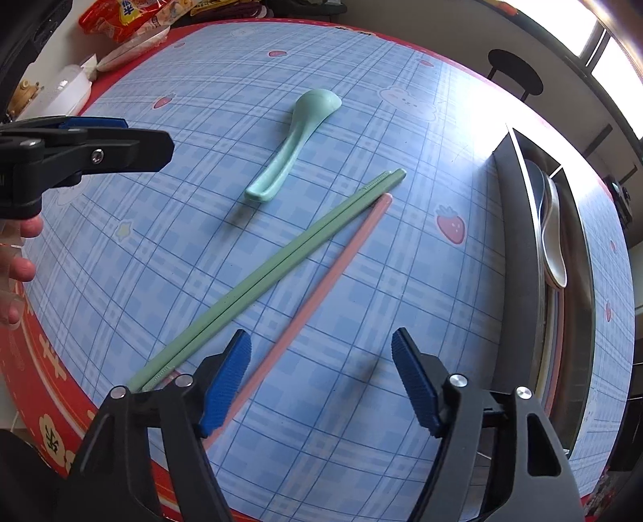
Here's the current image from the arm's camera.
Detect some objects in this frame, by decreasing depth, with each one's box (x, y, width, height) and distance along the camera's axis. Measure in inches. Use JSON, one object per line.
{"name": "mint green spoon", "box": [245, 89, 97, 113], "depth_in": 6.6}
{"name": "green chopstick", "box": [127, 169, 279, 223], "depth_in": 5.1}

